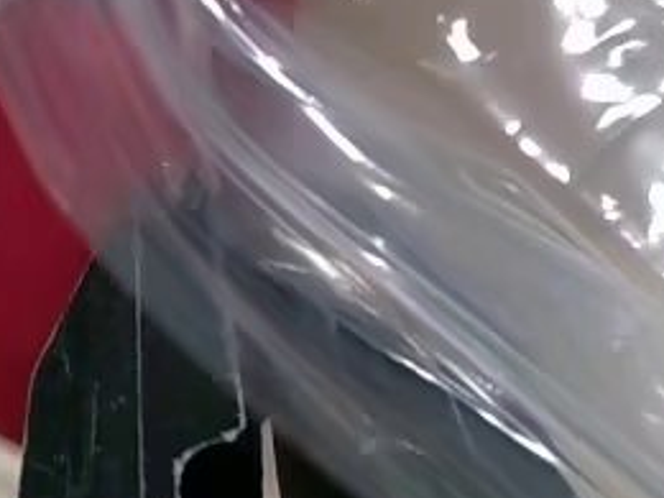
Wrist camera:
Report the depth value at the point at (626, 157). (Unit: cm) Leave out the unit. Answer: 18.0
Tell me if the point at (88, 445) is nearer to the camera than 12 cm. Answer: yes
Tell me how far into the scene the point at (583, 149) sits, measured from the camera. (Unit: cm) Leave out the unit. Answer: 18.1
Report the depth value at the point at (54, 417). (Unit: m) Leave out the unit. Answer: 0.070
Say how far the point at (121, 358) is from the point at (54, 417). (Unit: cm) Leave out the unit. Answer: 0.7
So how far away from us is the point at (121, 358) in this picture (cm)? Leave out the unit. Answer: 7.3
